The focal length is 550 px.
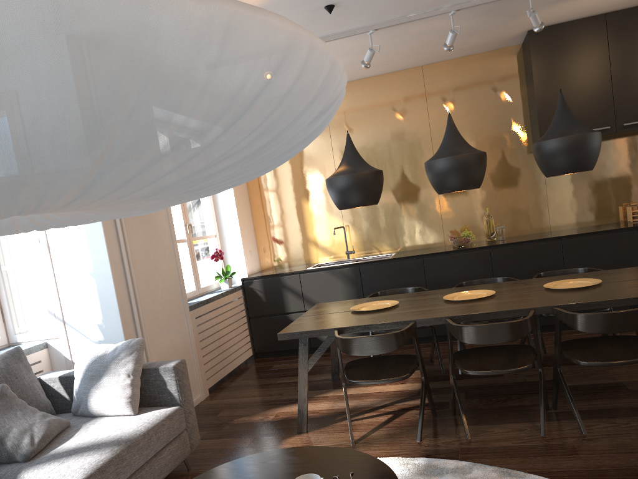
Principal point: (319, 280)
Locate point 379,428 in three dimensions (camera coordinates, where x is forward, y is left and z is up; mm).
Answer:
(3512, -387, -941)

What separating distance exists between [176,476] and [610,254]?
410 cm

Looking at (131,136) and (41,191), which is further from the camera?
(41,191)

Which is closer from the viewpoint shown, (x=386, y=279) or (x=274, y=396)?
(x=274, y=396)

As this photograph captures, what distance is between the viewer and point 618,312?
111 inches

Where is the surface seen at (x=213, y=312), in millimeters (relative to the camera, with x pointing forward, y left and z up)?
(5121, 982, -295)

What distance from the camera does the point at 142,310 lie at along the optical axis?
4020mm

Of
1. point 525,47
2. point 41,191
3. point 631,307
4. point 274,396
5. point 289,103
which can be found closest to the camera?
point 41,191

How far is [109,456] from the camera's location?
264cm

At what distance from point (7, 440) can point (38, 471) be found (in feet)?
1.00

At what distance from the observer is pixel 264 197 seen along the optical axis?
6362mm

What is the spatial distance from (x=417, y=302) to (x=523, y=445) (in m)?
1.29

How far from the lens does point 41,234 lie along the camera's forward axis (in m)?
3.80

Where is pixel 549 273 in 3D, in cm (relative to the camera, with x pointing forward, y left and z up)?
(449, -188, 6)

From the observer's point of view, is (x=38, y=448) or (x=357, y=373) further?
(x=357, y=373)

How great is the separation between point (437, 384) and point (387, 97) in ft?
10.6

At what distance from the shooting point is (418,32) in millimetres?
4628

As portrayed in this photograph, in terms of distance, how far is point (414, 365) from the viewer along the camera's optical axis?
11.1ft

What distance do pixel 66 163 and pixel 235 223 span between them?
5322 millimetres

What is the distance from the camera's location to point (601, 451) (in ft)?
9.11

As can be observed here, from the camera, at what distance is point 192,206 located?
2103 inches

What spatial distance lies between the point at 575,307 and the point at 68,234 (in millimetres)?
3267

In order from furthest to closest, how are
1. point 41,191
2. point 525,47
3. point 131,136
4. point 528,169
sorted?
point 528,169 → point 525,47 → point 41,191 → point 131,136
